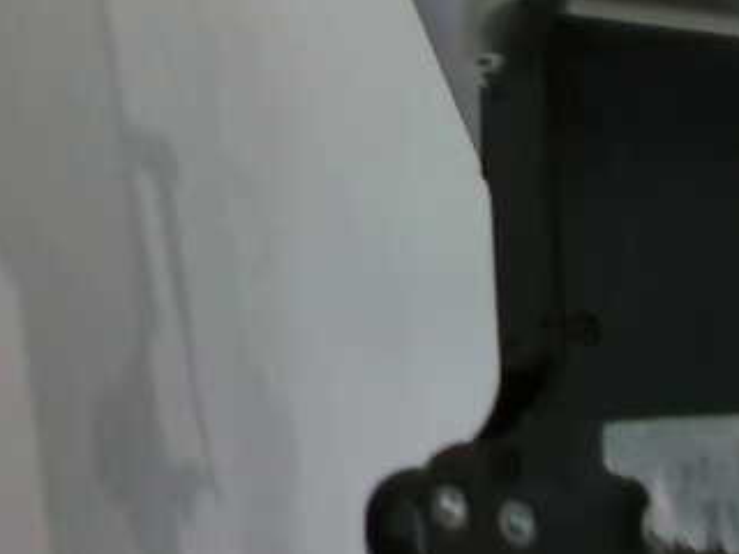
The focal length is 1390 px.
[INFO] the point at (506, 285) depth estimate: 185 mm
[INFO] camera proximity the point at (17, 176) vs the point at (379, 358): the point at (17, 176)
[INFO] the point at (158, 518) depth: 216 mm
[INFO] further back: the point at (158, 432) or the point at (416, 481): the point at (158, 432)
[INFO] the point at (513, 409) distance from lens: 174 mm
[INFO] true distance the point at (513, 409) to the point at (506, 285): 19 mm
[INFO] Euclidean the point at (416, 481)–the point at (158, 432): 72 mm
